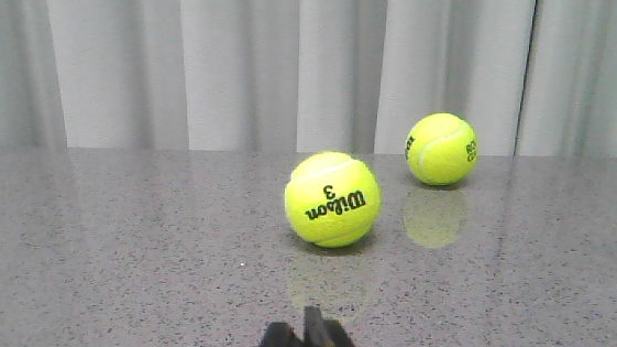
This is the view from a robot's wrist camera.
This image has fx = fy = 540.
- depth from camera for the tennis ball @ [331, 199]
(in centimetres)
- 37.3 centimetres.
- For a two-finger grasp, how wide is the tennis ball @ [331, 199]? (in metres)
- 0.071 metres.
